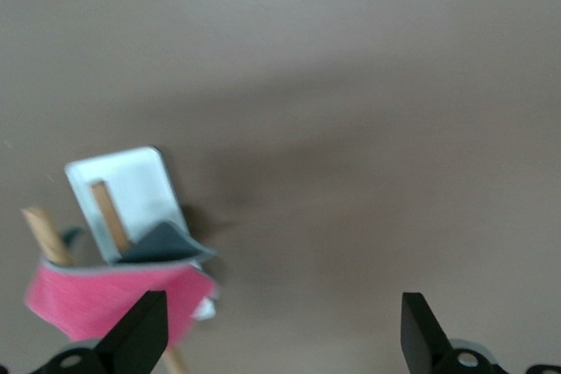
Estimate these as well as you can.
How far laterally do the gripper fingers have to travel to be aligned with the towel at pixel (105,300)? left 0.177m
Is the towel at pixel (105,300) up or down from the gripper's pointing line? down
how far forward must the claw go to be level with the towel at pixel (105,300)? ~0.184m
